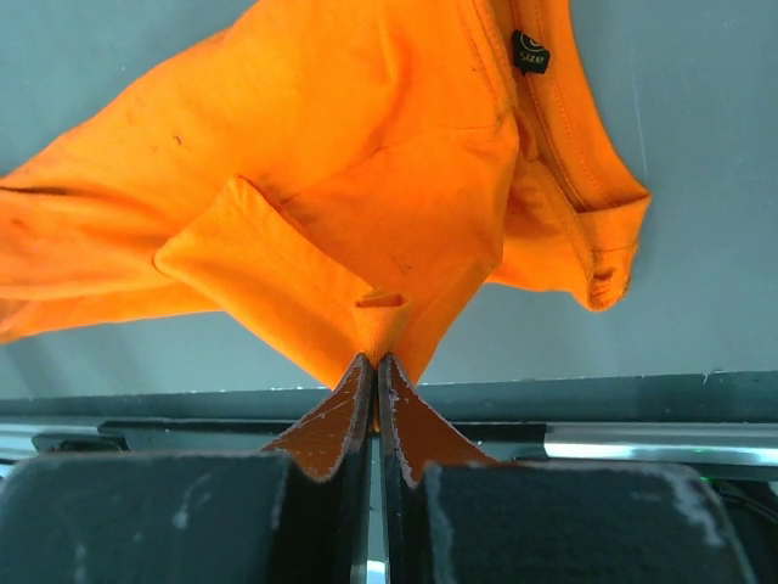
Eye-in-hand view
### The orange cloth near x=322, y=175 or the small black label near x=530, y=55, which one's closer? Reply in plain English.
The small black label is closer to the camera.

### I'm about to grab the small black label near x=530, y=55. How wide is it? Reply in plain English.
roughly 0.014 m

